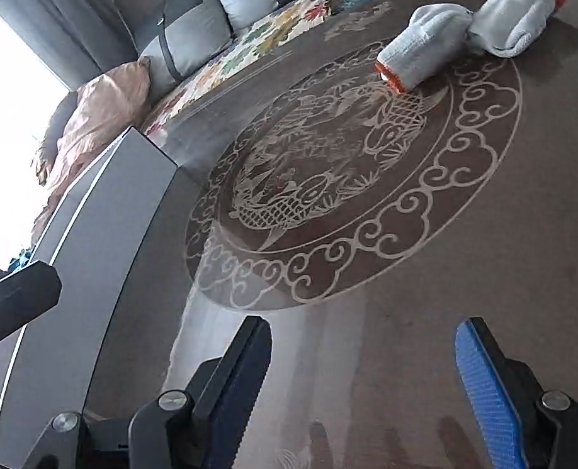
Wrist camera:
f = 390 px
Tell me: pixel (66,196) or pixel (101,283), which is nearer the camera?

pixel (101,283)

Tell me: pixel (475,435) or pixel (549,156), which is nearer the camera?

pixel (475,435)

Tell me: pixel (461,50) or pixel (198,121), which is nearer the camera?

pixel (461,50)

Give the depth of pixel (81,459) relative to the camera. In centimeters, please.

6.3 centimeters

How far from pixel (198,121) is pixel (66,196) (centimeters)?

32.8 centimeters

